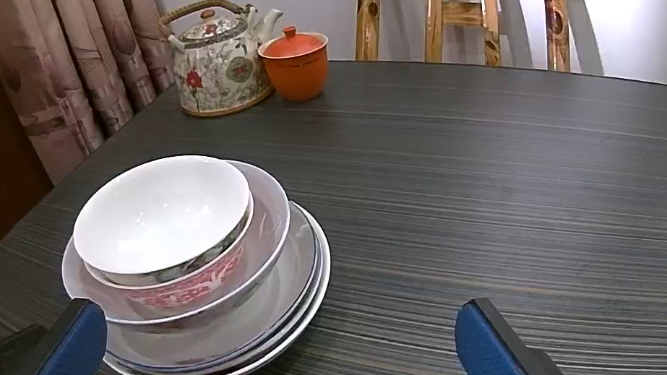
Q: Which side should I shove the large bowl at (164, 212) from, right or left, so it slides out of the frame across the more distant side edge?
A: Left
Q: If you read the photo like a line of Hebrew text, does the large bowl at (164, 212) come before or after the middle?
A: After
